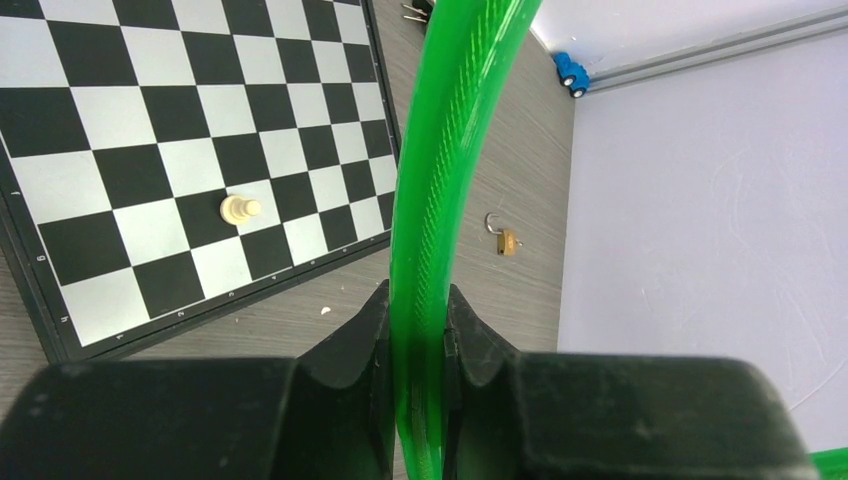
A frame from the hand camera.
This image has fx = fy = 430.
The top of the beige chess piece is 5.1 cm above the table.
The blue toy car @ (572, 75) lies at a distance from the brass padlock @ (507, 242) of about 39.4 cm.
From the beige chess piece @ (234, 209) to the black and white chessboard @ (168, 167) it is 4.8 cm.
